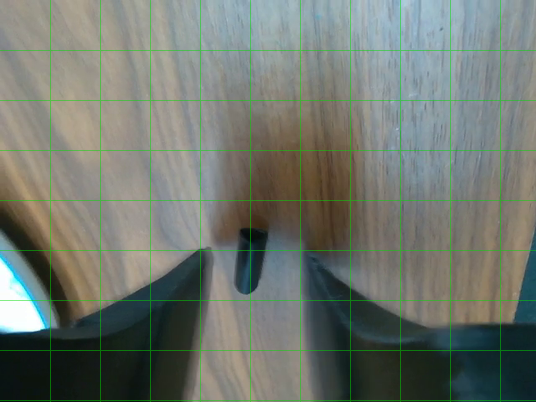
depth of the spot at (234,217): 5.9 inches
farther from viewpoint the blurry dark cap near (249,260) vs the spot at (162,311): The blurry dark cap near (249,260)
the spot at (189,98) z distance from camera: 5.1 inches
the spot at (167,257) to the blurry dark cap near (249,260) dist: 1.9 inches
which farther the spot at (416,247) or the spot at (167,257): The spot at (167,257)
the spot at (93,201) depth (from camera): 6.3 inches
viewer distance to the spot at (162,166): 5.7 inches
